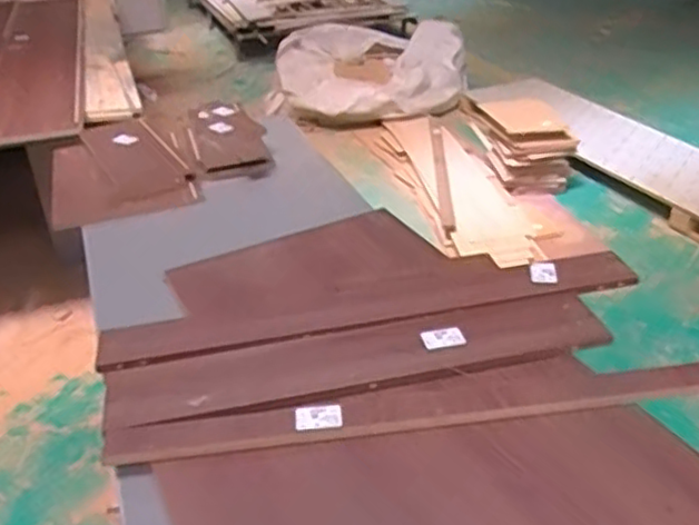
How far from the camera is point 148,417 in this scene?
985mm

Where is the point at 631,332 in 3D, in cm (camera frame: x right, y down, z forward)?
(97.2, 24.0, 248.9)

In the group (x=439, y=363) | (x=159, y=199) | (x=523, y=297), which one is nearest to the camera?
(x=439, y=363)

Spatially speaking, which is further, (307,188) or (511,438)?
(307,188)

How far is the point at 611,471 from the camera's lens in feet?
2.90

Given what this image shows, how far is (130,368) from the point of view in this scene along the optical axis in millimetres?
1075

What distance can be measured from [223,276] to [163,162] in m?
0.60

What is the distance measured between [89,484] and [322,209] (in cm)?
108.5

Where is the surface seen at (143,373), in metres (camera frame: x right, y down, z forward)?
(-0.305, 0.164, 1.068)

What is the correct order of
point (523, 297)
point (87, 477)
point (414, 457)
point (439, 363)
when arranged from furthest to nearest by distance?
point (87, 477), point (523, 297), point (439, 363), point (414, 457)

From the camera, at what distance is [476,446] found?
0.91 m

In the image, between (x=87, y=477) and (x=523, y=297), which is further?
(x=87, y=477)

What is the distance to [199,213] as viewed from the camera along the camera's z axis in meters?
1.62

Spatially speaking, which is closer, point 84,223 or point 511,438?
point 511,438

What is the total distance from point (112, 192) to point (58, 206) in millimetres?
152

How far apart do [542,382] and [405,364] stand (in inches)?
7.56

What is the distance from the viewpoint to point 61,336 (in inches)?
103.00

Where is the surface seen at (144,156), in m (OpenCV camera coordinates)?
(-0.505, -0.261, 1.776)

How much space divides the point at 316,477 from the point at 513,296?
0.46m

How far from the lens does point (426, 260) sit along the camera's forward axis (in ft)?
4.23

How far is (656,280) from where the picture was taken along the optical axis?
2.52 meters

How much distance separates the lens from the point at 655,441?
91.8cm

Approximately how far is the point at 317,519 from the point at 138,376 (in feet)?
1.15
